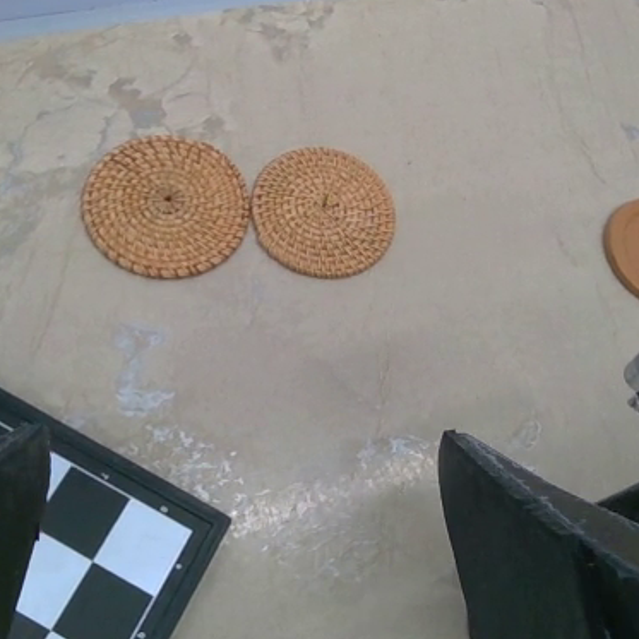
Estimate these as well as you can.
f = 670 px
What does the tan wooden coaster at pixel (163, 197) measure across, in cm? A rough figure will do. Answer in JSON.
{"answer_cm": 10}
Estimate the camera's range to the tan wooden coaster at pixel (163, 197). (Unit: cm) A rough figure will do. Answer in JSON.
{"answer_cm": 43}
